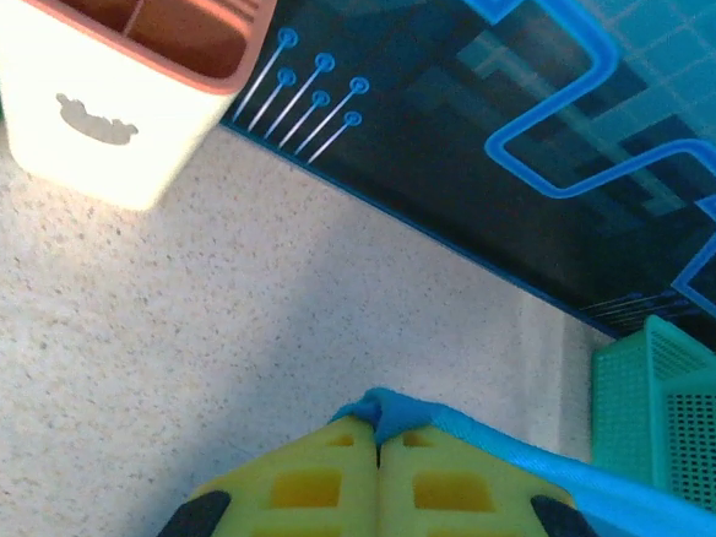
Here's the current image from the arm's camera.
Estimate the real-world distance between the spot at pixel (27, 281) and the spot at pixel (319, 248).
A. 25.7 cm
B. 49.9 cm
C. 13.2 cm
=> A. 25.7 cm
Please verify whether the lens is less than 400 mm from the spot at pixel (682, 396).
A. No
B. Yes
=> A. No
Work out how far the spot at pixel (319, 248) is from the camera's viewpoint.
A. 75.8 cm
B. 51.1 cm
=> B. 51.1 cm
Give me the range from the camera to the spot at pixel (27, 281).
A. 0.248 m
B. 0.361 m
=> B. 0.361 m
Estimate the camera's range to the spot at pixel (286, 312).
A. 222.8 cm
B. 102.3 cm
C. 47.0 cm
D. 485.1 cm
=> C. 47.0 cm
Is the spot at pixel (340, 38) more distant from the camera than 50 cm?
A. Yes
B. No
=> B. No
